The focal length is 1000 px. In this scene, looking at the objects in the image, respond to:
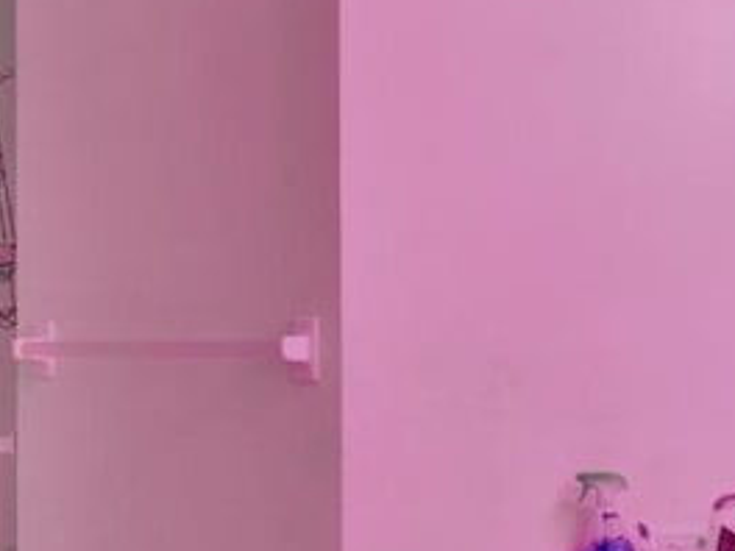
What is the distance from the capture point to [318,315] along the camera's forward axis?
1.50 metres

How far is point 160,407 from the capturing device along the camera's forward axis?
172 centimetres

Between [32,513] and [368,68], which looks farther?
[32,513]

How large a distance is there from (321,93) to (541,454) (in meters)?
0.65

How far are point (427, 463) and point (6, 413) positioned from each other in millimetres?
1769

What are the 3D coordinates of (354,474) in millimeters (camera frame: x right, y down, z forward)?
(-17, 294, 1457)

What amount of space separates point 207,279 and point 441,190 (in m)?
0.42

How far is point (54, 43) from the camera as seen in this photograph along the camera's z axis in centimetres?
197

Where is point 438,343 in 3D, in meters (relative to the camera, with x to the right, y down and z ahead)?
(0.11, 0.11, 1.52)

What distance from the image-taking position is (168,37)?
1759mm

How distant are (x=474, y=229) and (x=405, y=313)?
176 mm

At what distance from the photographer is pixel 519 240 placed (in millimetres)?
1579

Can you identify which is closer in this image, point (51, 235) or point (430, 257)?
point (430, 257)

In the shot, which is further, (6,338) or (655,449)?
(6,338)

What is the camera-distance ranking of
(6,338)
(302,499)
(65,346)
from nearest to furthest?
(302,499) < (65,346) < (6,338)

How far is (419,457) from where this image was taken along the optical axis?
1.50 metres

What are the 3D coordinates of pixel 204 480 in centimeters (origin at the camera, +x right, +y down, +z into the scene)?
(-27, 34, 164)

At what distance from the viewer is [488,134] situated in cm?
158

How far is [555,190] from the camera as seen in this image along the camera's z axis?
161 cm

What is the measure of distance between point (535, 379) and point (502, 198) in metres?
0.29

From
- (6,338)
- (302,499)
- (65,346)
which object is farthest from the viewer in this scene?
(6,338)

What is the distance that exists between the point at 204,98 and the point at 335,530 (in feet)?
2.41

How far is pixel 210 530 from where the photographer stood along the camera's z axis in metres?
1.63
